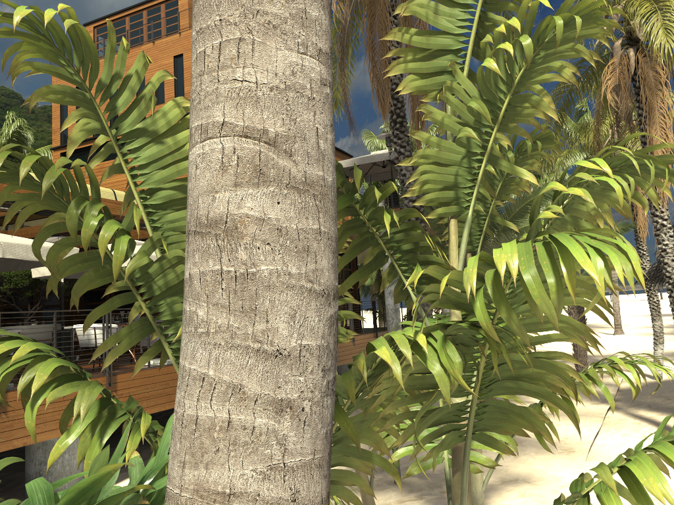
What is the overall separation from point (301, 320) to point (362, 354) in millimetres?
996

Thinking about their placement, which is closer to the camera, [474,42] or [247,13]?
[247,13]

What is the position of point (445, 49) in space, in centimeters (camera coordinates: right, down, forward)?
(63, -111, 338)

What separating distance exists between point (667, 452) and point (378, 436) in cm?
131

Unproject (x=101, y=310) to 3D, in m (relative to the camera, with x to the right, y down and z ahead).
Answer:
(-1.20, 0.35, 2.97)

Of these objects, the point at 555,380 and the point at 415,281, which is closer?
the point at 415,281

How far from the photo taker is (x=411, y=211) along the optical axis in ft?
9.46

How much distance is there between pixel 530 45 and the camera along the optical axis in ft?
9.76

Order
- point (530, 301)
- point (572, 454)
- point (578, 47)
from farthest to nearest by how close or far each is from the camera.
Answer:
point (572, 454), point (578, 47), point (530, 301)

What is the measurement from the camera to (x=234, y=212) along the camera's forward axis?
1.38 metres

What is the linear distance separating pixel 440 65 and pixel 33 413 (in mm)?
2722

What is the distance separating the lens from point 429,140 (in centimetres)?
318

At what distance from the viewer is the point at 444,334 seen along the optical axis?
7.58 ft

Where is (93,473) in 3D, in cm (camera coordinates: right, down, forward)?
(-69, 66, 167)

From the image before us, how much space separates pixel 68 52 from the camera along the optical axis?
2666 mm

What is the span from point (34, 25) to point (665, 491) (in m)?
3.23

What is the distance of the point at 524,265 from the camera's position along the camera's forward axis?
1886 millimetres

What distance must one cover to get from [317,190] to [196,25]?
0.56 m

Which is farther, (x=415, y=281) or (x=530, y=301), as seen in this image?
(x=415, y=281)

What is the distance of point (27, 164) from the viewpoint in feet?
7.58

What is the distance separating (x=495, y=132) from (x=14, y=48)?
2449 mm

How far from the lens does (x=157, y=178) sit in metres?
2.85

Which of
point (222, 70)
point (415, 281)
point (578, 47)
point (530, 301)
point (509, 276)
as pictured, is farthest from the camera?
point (578, 47)
